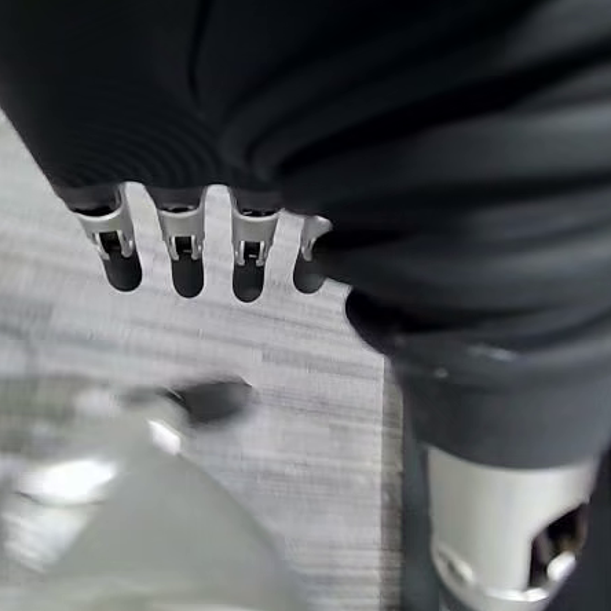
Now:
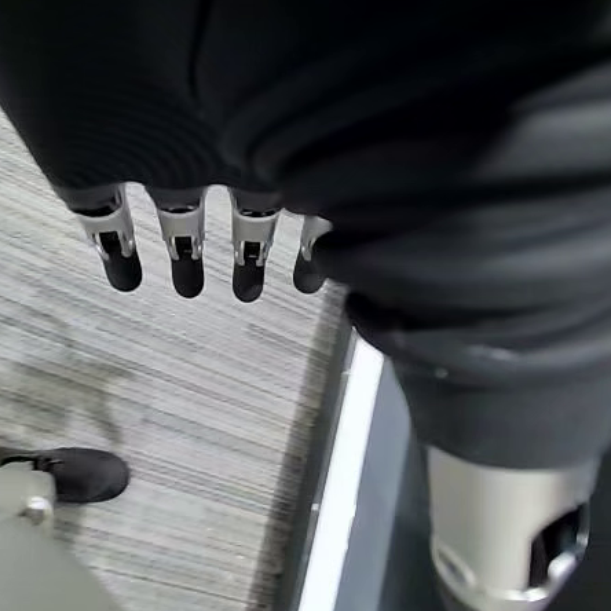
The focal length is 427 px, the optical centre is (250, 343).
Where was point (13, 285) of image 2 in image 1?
hidden
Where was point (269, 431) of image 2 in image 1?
[362, 352]
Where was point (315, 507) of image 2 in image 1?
hidden
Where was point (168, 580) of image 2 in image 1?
[305, 489]
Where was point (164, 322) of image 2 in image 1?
hidden
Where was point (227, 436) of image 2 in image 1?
[328, 361]
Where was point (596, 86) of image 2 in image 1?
on the gripper
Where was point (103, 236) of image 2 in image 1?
on the gripper
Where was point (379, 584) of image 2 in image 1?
hidden
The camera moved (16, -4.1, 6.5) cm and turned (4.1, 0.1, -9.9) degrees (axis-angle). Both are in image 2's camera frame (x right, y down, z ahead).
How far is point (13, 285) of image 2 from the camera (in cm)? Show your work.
Same point in image 1: hidden, so can't triangulate
Depth ≈ 59.8 cm
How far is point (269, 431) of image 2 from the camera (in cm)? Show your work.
Same point in image 1: (362, 352)
Lens distortion: small
Without the rotation = (362, 352) rotated by (-4.1, -0.1, 9.9) degrees = (356, 402)
Disparity in x = 356 - 269 = 87 px
Pixels from centre = 356 - 250 = 106 px
Depth = (focal length × move right - pixels from centre × move ahead) / disparity = (427 × 16 - 106 × 6.5) / 87 = (6832 - 689) / 87 = 6143 / 87 = 70.6 cm
